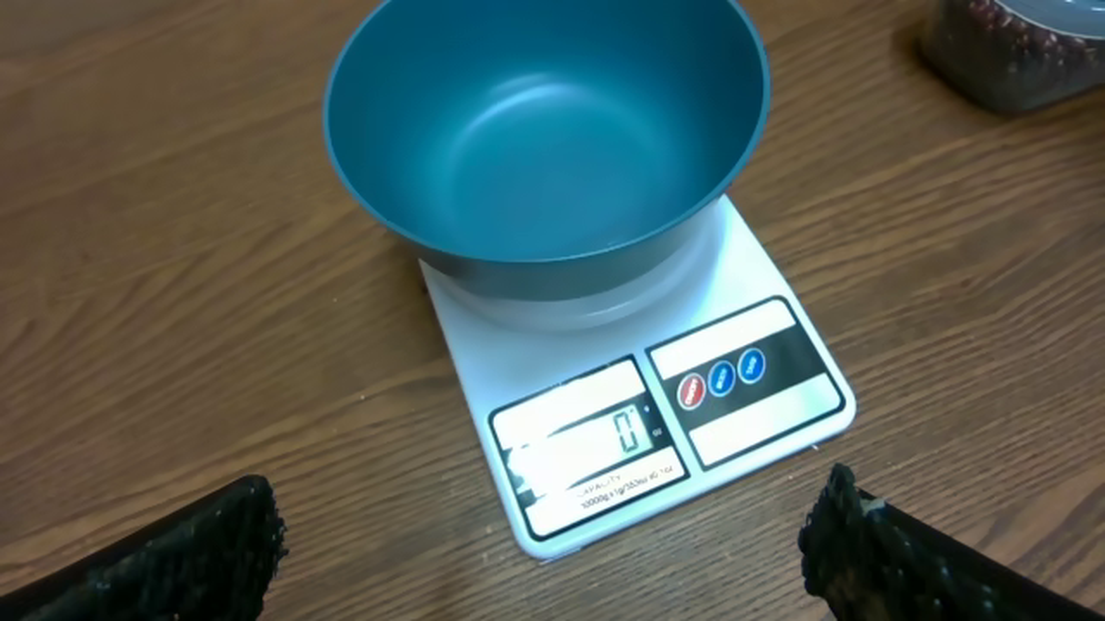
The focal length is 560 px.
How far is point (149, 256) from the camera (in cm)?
31.6
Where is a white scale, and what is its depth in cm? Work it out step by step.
Pixel: (650, 387)
Edge pixels: (474, 417), (794, 297)
Size in pixels = sqrt((794 - 474)**2 + (417 - 297)**2) = 342 px
True size ~ 14.9 cm
Distance = focal length * true size / size in pixels = 560 * 14.9 / 342 = 24.4 cm
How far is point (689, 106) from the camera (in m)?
0.259
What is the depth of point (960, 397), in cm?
24.3
